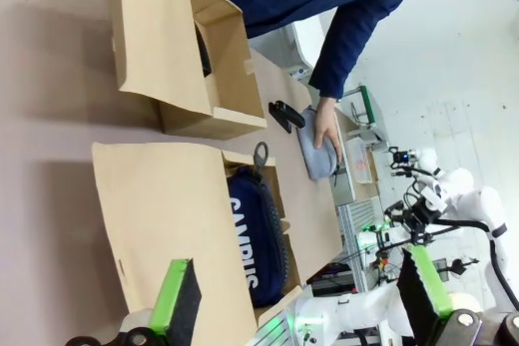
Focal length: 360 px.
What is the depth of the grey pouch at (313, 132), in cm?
115.0
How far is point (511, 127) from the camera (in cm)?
306.5
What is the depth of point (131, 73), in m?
0.30
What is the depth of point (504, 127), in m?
3.09
